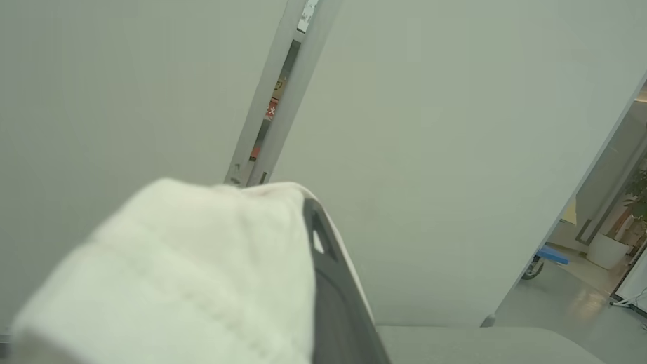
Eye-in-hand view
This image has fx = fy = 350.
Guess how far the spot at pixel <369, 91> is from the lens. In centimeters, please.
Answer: 69.1
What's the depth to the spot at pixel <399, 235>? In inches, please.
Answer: 34.8
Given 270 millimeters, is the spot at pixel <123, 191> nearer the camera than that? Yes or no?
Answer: no
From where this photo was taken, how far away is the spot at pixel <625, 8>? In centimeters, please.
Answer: 91.4
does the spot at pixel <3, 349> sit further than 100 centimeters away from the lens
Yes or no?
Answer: no
